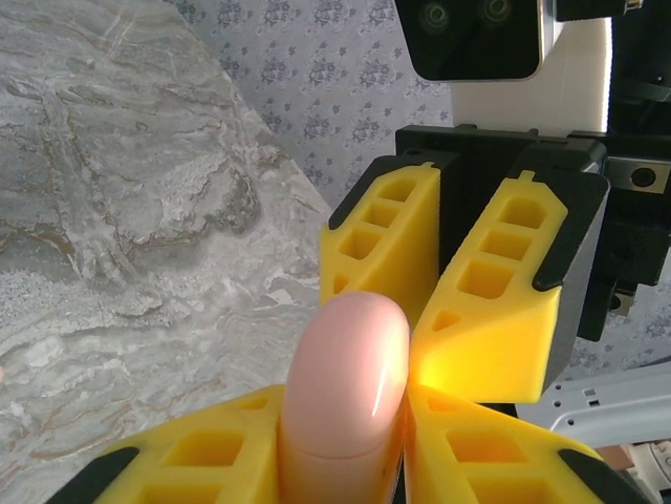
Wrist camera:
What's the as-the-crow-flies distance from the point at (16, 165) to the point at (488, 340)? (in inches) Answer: Approx. 14.5 inches.
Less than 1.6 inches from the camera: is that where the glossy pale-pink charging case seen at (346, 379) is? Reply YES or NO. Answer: NO.
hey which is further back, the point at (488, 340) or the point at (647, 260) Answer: The point at (647, 260).
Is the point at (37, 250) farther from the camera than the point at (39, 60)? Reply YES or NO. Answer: NO.
